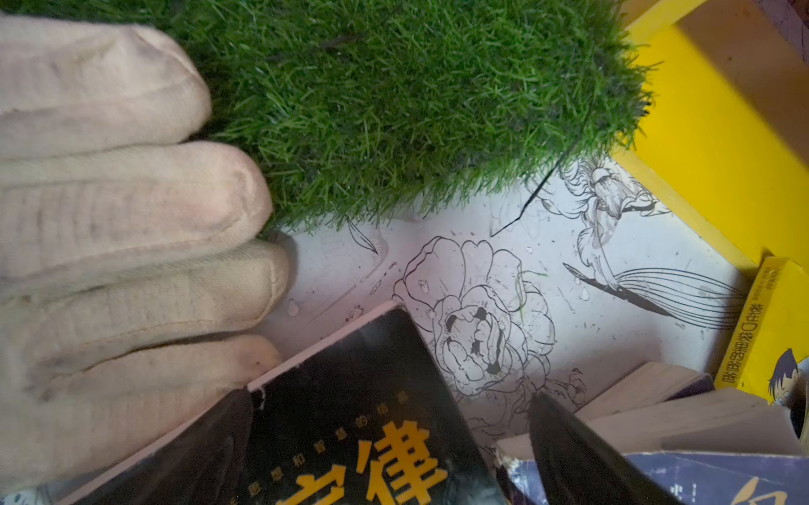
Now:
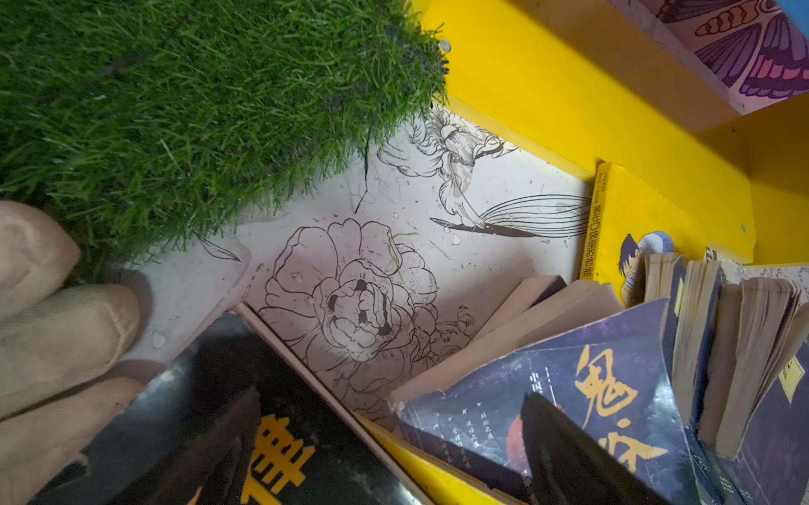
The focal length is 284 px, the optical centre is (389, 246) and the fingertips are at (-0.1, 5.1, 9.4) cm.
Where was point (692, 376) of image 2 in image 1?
out of view
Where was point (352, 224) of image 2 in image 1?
[486, 247]
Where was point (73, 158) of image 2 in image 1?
[283, 119]
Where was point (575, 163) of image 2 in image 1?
[738, 247]
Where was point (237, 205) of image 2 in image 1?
[398, 200]
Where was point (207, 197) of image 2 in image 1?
[385, 187]
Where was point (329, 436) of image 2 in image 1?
[464, 467]
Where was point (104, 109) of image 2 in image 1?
[315, 79]
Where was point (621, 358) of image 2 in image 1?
out of view
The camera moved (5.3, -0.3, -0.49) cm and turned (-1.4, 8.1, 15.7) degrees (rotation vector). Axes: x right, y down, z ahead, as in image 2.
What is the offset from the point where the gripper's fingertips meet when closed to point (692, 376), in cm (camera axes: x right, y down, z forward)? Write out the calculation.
In image 1: out of view, so can't triangulate
Depth by eye ≈ 20.1 cm
Right of the camera ≈ 21.6 cm
Down from the camera ≈ 8.7 cm
From the fingertips = (right, down, depth) - fingertips = (21.6, 8.7, 20.1) - (-0.1, 5.1, 9.4) = (21.7, 3.6, 10.7) cm
Between the fingers? no
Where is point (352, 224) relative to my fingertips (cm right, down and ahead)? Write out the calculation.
In image 1: (486, 247)
Lens distortion: small
Corrected for the turn = (486, 247) rotated by (1.4, -8.1, -15.7) degrees = (439, 220)
Shift in x = 439 - 352 = 87 px
Pixels from centre = 439 - 389 = 50 px
Depth = (focal length * move right - pixels from centre * move ahead) / shift = (284 * 5.3 - 50 * (-0.49)) / 87 = (1505.2 - (-24.5)) / 87 = 1529.7 / 87 = 17.6 cm
Right of the camera = (x - centre x) * depth / focal length = (352 - 389) * 17.6 / 284 = -2.3 cm
Down from the camera = (y - centre y) * depth / focal length = (224 - 246) * 17.6 / 284 = -1.4 cm
From the fingertips = (right, down, depth) - fingertips = (-2.3, -1.4, 17.6) - (-0.1, 5.1, 9.4) = (-2.2, -6.5, 8.2) cm
Between the fingers? no
